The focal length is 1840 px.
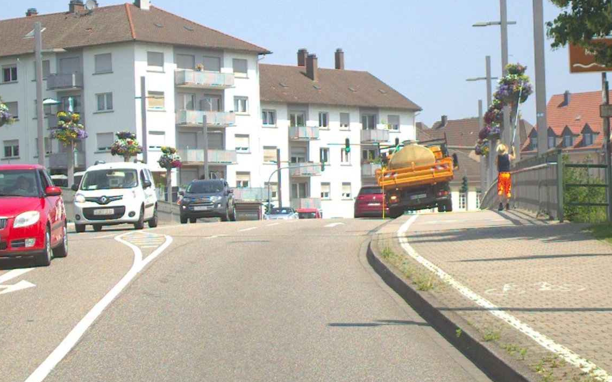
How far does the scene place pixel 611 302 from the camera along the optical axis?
17110mm

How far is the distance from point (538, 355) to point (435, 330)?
12.8 ft

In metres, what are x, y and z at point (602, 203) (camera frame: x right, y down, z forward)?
(5.17, 0.22, 32.25)

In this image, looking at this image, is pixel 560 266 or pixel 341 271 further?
pixel 341 271

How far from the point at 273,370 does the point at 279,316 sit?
14.6 feet

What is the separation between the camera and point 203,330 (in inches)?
655

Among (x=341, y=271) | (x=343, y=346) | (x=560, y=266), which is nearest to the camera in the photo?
(x=343, y=346)

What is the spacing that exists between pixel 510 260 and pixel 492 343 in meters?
9.07

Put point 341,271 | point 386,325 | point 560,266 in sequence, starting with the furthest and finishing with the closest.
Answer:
point 341,271 > point 560,266 > point 386,325

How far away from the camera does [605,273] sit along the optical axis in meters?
20.7

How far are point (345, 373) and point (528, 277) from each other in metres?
7.37

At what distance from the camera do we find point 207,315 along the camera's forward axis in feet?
59.6

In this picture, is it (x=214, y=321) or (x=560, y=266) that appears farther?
(x=560, y=266)

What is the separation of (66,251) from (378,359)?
1256cm

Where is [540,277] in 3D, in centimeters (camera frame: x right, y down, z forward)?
(258, 95, 2035)

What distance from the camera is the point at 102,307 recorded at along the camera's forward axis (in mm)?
18860

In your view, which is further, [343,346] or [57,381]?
[343,346]

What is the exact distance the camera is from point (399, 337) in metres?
16.2

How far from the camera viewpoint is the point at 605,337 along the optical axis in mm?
14352

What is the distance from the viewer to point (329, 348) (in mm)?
15232

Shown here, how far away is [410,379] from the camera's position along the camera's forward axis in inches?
520

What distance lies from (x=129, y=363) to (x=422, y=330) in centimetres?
363

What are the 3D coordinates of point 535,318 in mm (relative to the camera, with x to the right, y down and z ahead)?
(1993, 1105, 16056)
